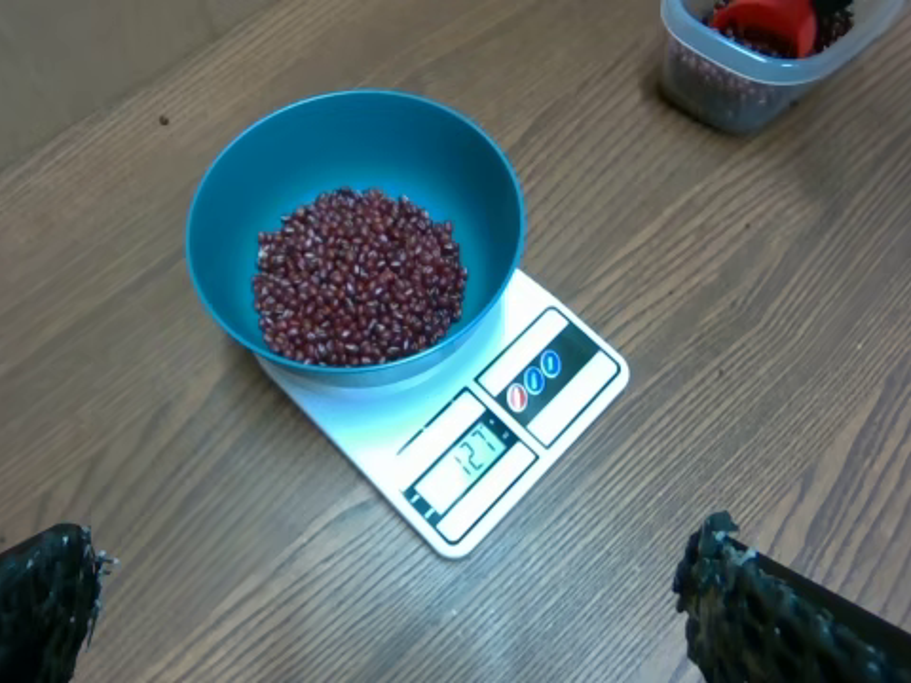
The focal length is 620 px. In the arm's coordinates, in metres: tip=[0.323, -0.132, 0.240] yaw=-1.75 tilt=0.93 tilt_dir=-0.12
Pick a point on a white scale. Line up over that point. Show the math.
White scale: at (456, 435)
Spot straight below the gripper: (425, 626)
Gap right in the image ≈ 0.018 m
Gap up in the image ≈ 0.095 m
Image right, in the arm's axes = (cos(yaw), sin(yaw)) = (cos(-1.75), sin(-1.75)) = (-0.178, -0.984)
Image up, in the arm's axes = (-sin(yaw), cos(yaw)) = (0.984, -0.178)
Move = gap right × image right + gap up × image up = 0.018 × (-0.178, -0.984) + 0.095 × (0.984, -0.178) = (0.090, -0.035) m
New position = tip + move = (0.323, -0.132) + (0.090, -0.035) = (0.413, -0.167) m
Length of the move = √(0.090² + (-0.035)²) = 0.097 m
Lined up to begin with (within 0.02 m)? 0.097 ≥ 0.02, so no
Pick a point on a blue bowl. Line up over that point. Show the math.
Blue bowl: at (353, 139)
Spot straight below the gripper: (425, 626)
Gap right in the image ≈ -0.038 m
Gap up in the image ≈ 0.254 m
Image right, in the arm's axes = (cos(yaw), sin(yaw)) = (cos(-1.75), sin(-1.75)) = (-0.178, -0.984)
Image up, in the arm's axes = (-sin(yaw), cos(yaw)) = (0.984, -0.178)
Move = gap right × image right + gap up × image up = -0.038 × (-0.178, -0.984) + 0.254 × (0.984, -0.178) = (0.257, -0.008) m
New position = tip + move = (0.323, -0.132) + (0.257, -0.008) = (0.580, -0.140) m
Length of the move = √(0.257² + (-0.008)²) = 0.257 m
Lined up to begin with (within 0.02 m)? 0.257 ≥ 0.02, so no
